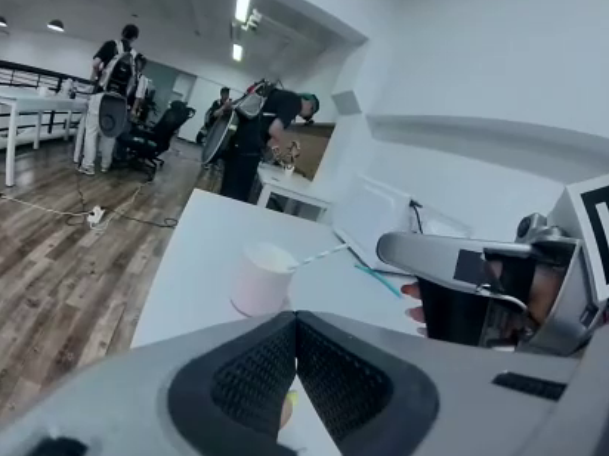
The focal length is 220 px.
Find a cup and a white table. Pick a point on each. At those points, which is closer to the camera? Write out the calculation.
Cup: pixel (263, 281), depth: about 29.1 cm
White table: pixel (189, 272), depth: about 35.1 cm
Comparison: 29.1 < 35.1
Answer: cup
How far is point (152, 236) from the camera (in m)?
1.589
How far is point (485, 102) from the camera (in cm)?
80.7
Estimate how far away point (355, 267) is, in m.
0.632
